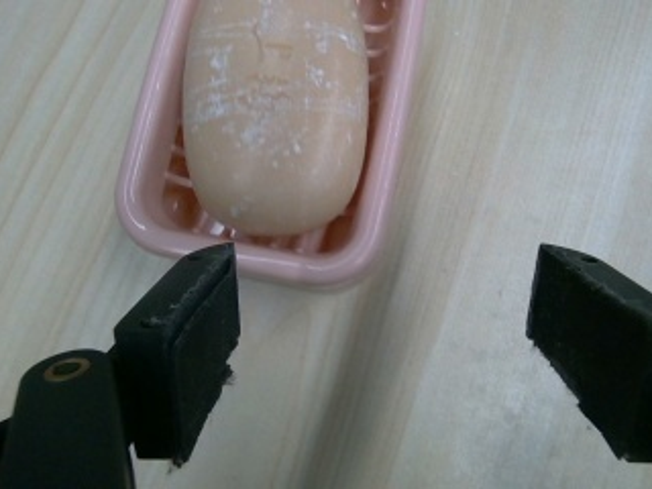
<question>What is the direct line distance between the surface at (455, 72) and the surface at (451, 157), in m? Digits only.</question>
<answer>0.04</answer>
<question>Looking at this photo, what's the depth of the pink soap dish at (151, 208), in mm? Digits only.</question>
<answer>144</answer>
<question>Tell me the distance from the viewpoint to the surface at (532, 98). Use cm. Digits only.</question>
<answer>17</answer>
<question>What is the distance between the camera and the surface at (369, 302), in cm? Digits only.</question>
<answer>16</answer>
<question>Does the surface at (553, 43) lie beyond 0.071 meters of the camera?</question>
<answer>Yes</answer>
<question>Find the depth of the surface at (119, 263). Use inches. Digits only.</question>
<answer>7</answer>
